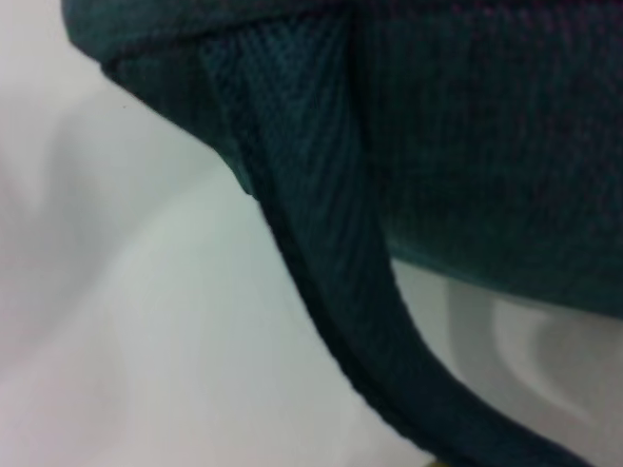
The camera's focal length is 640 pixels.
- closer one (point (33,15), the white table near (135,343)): white table near (135,343)
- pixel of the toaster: No toaster in view.
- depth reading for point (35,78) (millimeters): 305
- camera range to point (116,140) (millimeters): 284
